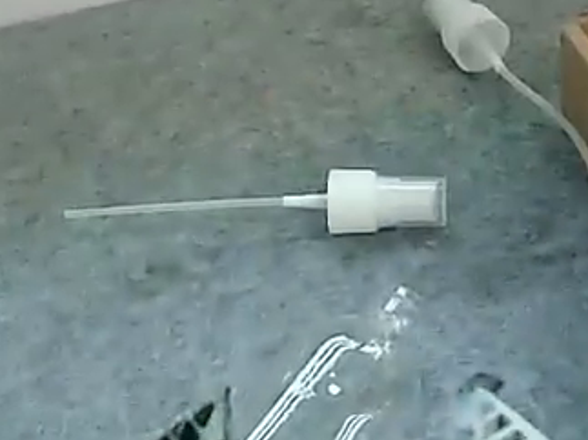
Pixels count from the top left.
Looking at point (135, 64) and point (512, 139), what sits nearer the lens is point (512, 139).
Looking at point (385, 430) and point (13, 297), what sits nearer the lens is point (385, 430).
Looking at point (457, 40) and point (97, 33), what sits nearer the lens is point (457, 40).
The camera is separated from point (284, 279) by 288 millimetres.
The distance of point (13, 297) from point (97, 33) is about 166 millimetres.
